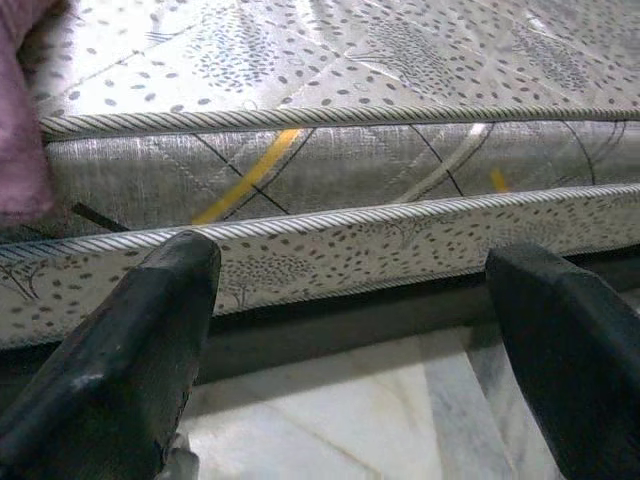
1. Report the point-to-point distance between the spot at 365,158 and the spot at 341,228. I need it in centimeters. A rough figure will do.
6 cm.
2. Find the depth of the spot at 52,86. I need it in centimeters. A rough figure will do.
24 cm.
3. Work out how far the spot at 282,434 is from the camera's viewpoint. I need it in centimeters. A rough figure will do.
55 cm.
4. I want to know how far the spot at 365,158 is from the camera. I need it in centimeters. A rough figure will do.
28 cm.
5. Find the distance between the spot at 334,146 and the camera. I need it in centimeters. A rough figure will do.
27 cm.
6. what is distance of the spot at 352,105 to the camera
I need it in centimeters. A rough figure will do.
28 cm.
